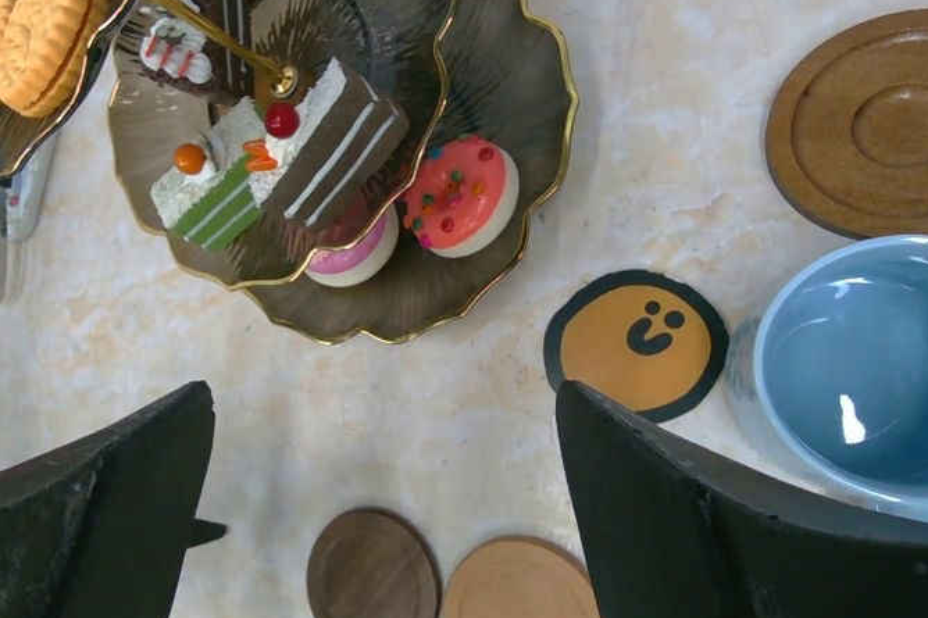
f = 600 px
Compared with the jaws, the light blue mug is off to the right.
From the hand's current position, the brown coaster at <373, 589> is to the left.
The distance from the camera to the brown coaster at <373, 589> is thirty-six centimetres.
